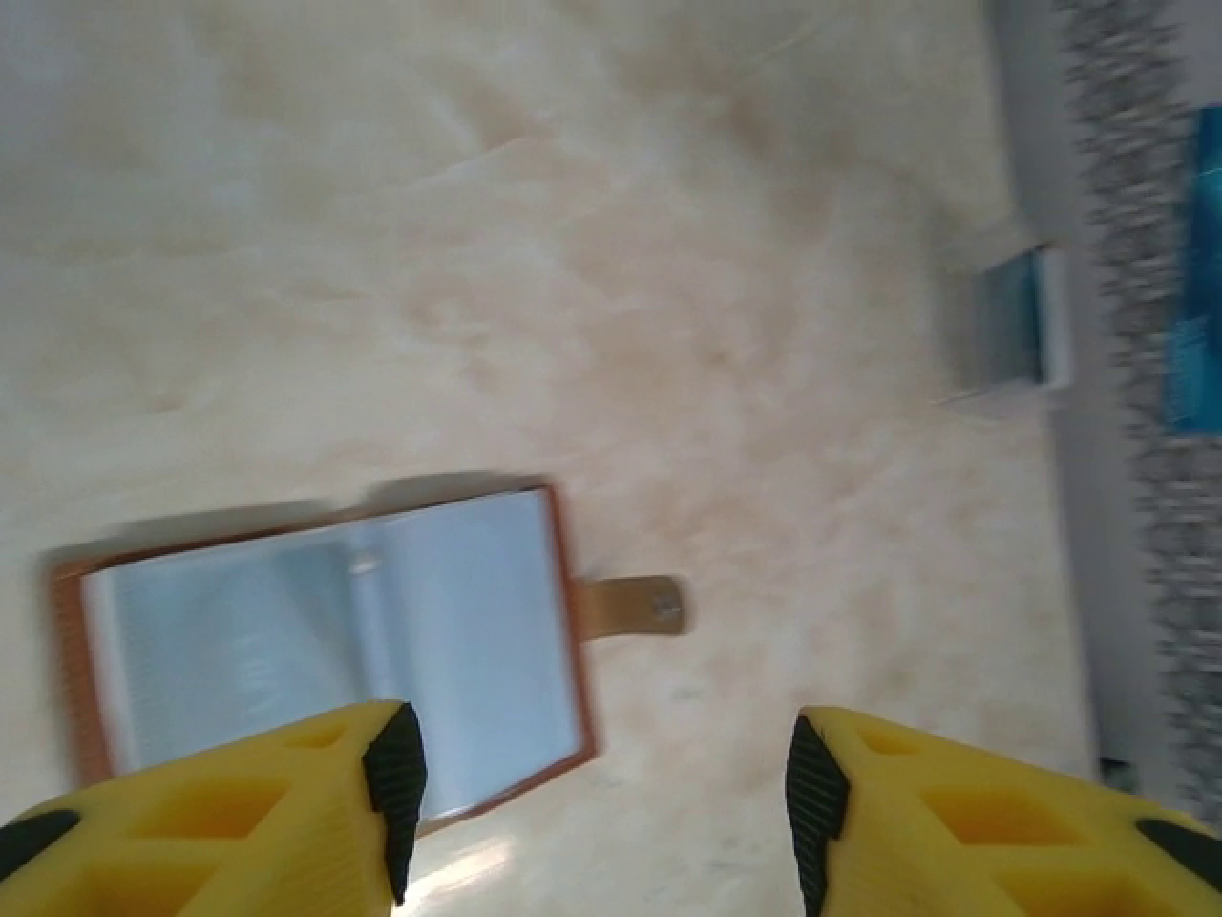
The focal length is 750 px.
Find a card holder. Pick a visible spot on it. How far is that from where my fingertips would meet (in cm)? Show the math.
Where the fingertips would meet: at (604, 739), depth ~ 9.4 cm
Card holder: at (325, 650), depth ~ 21.3 cm
Forward = object depth - fingertip depth = 21.3 - 9.4 = 11.9 cm
Right of the fingertips ~ -7.8 cm
Down from the fingertips ~ 1.9 cm
Distance = sqrt(forward**2 + right**2 + down**2) = sqrt(11.9**2 + (-7.8)**2 + 1.9**2) = 14.4 cm
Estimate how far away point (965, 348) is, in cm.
51.8
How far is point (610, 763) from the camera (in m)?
0.29
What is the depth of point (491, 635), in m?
0.25
